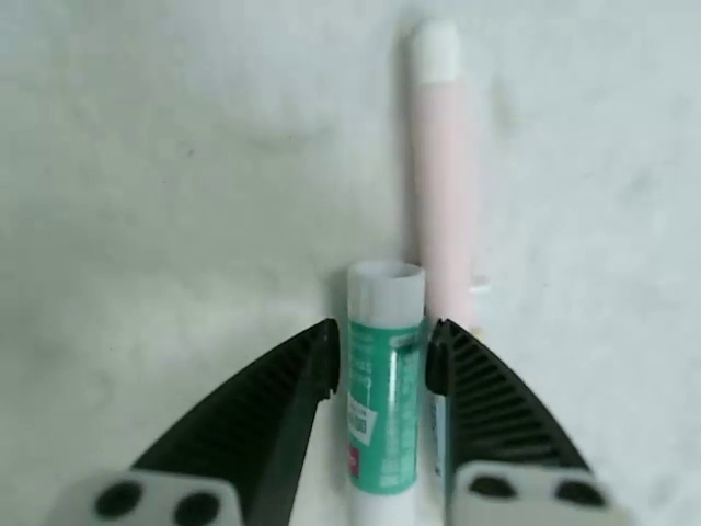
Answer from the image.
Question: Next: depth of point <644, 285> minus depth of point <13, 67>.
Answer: 2.5 centimetres

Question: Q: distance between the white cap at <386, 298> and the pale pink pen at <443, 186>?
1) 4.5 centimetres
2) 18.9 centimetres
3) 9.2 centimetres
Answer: 1

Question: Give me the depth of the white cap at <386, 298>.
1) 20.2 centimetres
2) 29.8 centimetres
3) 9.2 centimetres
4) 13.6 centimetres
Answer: 4

